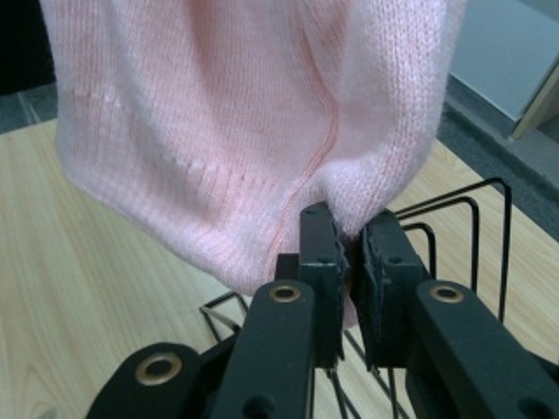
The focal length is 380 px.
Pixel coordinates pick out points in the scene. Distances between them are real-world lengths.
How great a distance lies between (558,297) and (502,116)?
47.56 inches

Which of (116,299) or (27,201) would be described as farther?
(27,201)

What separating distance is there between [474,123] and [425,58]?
1.510 m

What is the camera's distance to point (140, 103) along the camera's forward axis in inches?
5.29

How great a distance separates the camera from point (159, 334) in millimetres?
320

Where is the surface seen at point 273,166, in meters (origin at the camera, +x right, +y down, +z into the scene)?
(-0.002, -0.016, 0.143)

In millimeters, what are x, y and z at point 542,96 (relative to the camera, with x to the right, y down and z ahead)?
(877, -377, 1188)

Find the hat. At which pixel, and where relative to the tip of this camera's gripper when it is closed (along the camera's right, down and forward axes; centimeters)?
(240,123), offset (-3.3, -3.9, 3.2)

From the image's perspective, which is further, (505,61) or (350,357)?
(505,61)

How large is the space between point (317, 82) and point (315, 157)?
2.4cm

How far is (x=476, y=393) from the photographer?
1.84 inches

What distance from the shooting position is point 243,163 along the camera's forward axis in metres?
0.147

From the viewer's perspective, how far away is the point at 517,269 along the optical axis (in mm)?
356

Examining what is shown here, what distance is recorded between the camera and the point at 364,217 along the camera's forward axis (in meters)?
0.095

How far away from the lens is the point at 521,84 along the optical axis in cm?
121.7

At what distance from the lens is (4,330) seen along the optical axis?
32.1 cm

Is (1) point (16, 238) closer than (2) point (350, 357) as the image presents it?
No

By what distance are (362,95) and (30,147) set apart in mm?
459
